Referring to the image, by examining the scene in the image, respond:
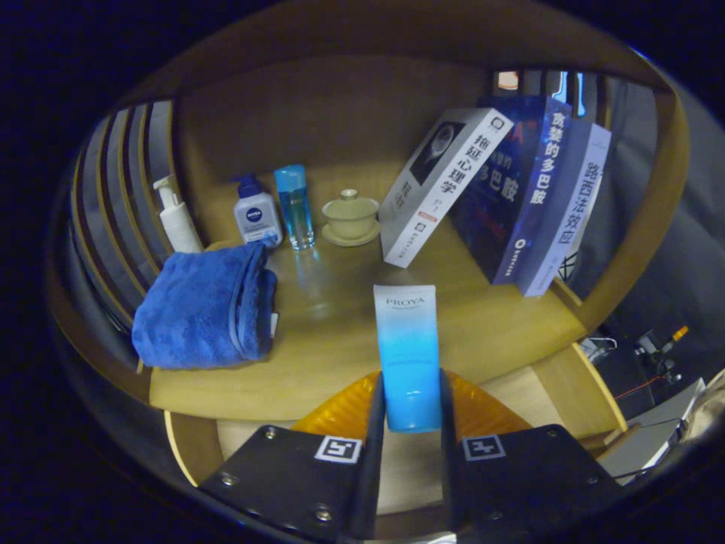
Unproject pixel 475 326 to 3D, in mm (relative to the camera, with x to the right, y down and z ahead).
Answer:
(114, 64, 228)

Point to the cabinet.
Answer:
(198, 446)

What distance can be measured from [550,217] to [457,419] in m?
0.24

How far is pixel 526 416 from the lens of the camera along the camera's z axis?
8.58 inches

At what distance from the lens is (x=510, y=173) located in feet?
0.68

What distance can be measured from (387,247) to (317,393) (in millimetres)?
205

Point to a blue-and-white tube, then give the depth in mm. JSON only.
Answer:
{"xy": [406, 340], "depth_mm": 138}

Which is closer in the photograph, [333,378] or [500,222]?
[333,378]

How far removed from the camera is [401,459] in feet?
0.68

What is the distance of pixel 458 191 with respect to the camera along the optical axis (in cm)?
23.4

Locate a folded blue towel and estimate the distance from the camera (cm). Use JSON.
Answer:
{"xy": [205, 306], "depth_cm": 19.7}

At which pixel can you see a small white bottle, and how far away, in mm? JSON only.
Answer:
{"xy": [257, 214], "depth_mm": 322}

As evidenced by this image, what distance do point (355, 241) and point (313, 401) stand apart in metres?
0.24

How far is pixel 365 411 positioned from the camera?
0.310 feet

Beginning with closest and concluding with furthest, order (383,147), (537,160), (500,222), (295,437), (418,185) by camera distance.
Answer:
1. (295,437)
2. (537,160)
3. (500,222)
4. (418,185)
5. (383,147)

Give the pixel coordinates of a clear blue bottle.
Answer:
(294,205)

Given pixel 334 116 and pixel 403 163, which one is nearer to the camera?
pixel 334 116

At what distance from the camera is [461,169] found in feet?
0.72

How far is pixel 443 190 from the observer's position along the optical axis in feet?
0.77

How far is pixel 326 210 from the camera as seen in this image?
0.33 meters

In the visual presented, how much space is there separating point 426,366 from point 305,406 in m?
0.12

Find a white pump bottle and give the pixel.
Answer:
(177, 215)

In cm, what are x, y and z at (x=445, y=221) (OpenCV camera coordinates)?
(14.1, -10.4, 40.7)
